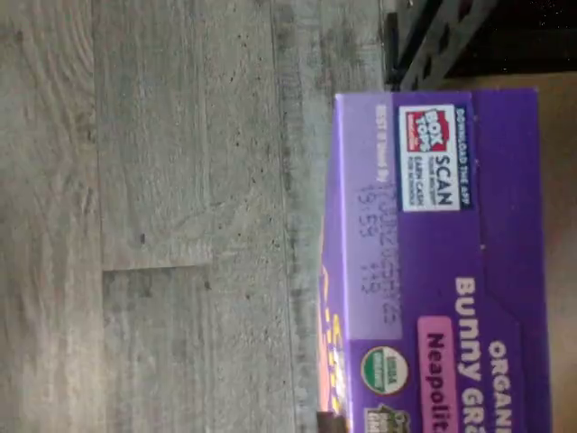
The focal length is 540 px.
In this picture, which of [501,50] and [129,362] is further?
[129,362]

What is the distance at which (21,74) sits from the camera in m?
0.431

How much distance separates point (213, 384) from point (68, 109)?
0.241 metres

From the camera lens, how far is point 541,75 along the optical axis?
34.8cm

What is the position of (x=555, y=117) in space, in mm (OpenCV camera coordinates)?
(165, -69, 349)

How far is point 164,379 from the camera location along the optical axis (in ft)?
1.356

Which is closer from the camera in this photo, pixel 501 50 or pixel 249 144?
pixel 501 50

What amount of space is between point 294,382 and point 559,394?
18.1 cm

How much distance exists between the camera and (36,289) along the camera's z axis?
419 mm

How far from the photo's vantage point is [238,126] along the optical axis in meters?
0.427

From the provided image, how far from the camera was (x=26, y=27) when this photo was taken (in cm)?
43.3

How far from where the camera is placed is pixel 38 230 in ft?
1.387

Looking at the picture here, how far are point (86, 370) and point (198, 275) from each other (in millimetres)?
110

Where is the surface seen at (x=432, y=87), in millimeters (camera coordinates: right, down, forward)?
(73, -74, 292)

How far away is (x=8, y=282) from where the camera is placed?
420mm

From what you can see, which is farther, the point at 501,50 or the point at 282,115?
the point at 282,115

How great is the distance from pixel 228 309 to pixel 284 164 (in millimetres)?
120

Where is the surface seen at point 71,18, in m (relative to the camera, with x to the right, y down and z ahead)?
(-0.178, -0.164, 0.433)

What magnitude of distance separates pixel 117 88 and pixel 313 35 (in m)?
0.160

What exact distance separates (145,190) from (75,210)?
5.6cm

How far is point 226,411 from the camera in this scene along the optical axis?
41.1 centimetres
